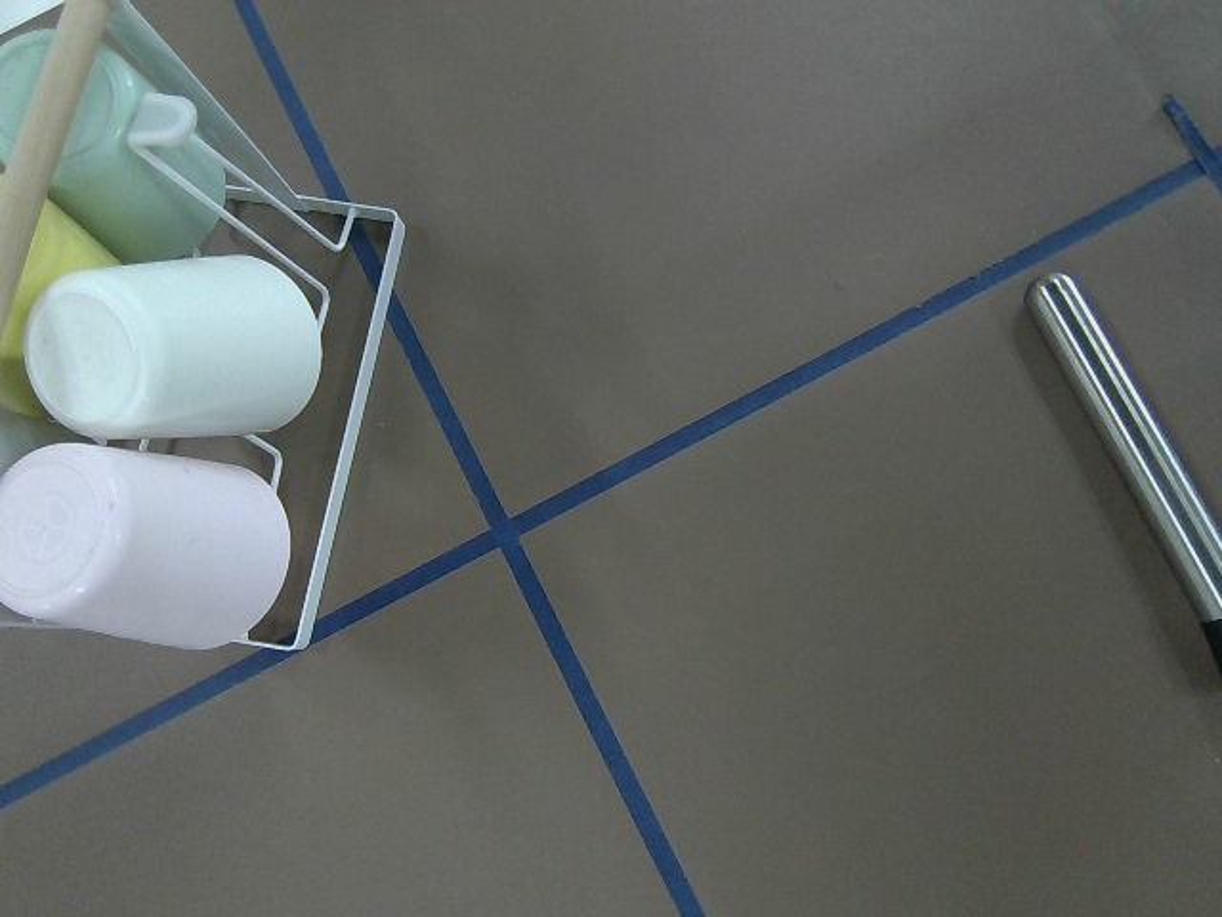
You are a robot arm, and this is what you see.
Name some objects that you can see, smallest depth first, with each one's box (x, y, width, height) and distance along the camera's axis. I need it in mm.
- white mug: [0, 443, 290, 207]; 306 mm
- wooden stick: [0, 0, 113, 327]; 306 mm
- white mug: [25, 256, 296, 183]; 322 mm
- yellow mug: [0, 201, 118, 215]; 325 mm
- light green mug: [0, 31, 225, 231]; 335 mm
- silver metal rod: [1027, 273, 195, 394]; 406 mm
- white wire dish rack: [105, 0, 300, 651]; 451 mm

